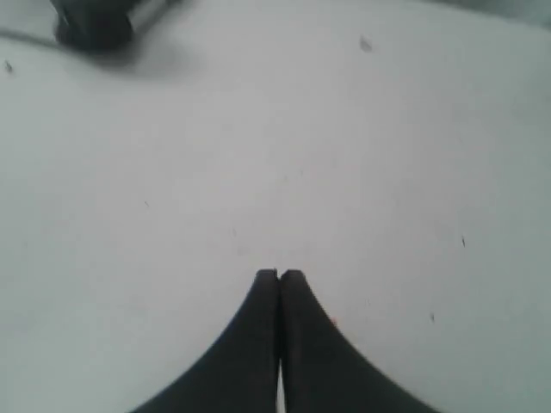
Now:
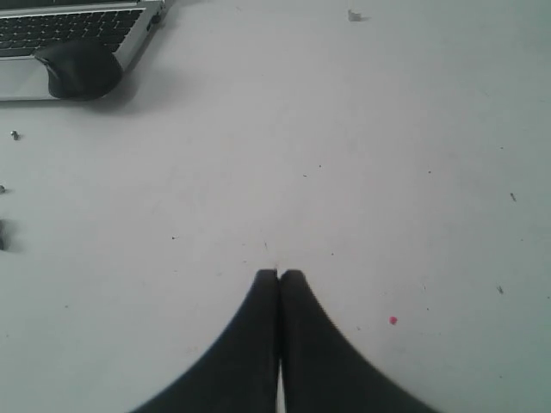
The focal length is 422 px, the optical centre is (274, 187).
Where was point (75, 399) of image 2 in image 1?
[22, 341]
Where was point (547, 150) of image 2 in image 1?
[504, 213]
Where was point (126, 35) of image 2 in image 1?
out of view
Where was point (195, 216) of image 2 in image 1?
[174, 194]
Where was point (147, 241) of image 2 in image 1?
[122, 206]
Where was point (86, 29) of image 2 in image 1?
out of view
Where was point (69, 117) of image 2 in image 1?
[68, 64]
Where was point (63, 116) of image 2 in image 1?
[62, 62]
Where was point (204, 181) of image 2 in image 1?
[189, 162]
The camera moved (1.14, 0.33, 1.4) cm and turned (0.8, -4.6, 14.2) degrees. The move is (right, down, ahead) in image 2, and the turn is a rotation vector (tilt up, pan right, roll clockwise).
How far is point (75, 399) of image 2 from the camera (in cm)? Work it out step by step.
In image 1: (22, 341)
Lens distortion: small
Corrected for the turn = (22, 341) rotated by (-0.8, 4.6, -14.2) degrees = (108, 393)
Shift in x = 108 - 75 = 33 px
Pixels from centre = 108 - 274 = -166 px
Depth = (focal length * move right - pixels from centre * move ahead) / shift = (422 * 1.14 - (-166) * 1.4) / 33 = (481.08 - (-232.4)) / 33 = 713.48 / 33 = 21.6 cm
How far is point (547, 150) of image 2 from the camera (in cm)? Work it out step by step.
In image 1: (504, 213)
Lens distortion: small
Corrected for the turn = (504, 213) rotated by (-0.8, 4.6, -14.2) degrees = (550, 156)
Shift in y = 156 - 150 = 6 px, too small to triangulate
Depth: about 31.2 cm
